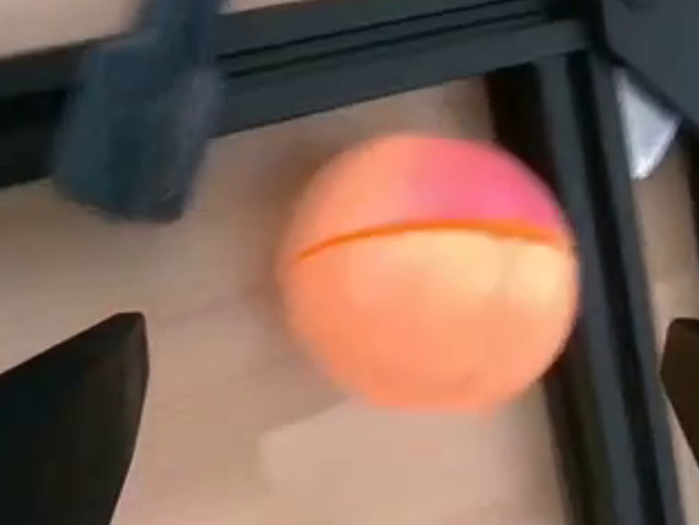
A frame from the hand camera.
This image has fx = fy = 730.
For a two-finger grasp, how wide is the ball at (x=427, y=275)? A rough figure will do.
Answer: 5 cm
The ball at (x=427, y=275) — depth? A rough figure will do.
Answer: 12 cm
